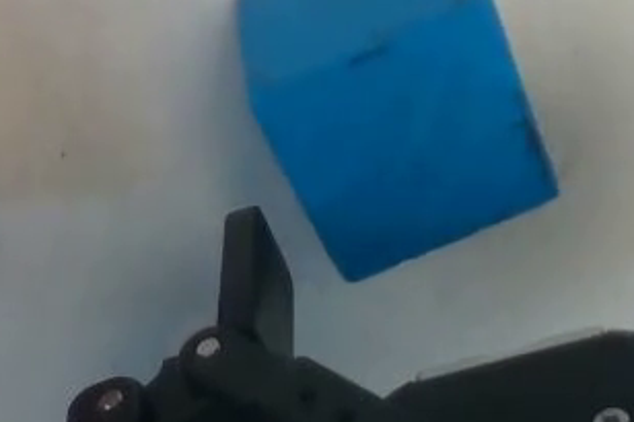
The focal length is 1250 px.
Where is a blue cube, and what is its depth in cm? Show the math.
Pixel: (390, 103)
Edges: (271, 148), (507, 44)
Span in pixels = √((507 - 271)² + (148 - 44)²) = 258 px
Actual span ≈ 4.8 cm
Depth = focal length · actual span / span in pixels = 1250 · 4.8 / 258 = 23.3 cm
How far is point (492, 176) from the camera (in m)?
0.247
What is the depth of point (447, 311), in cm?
33.1
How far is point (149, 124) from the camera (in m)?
0.288
